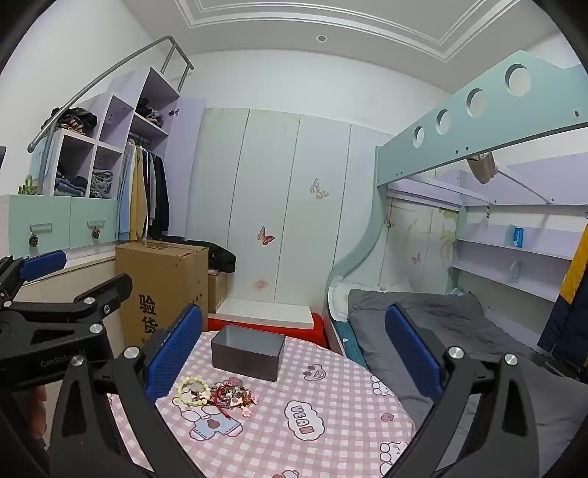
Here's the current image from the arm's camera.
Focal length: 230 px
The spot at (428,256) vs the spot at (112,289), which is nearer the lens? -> the spot at (112,289)
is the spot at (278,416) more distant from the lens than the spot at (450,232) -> no
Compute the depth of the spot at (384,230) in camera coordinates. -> 1.62 metres
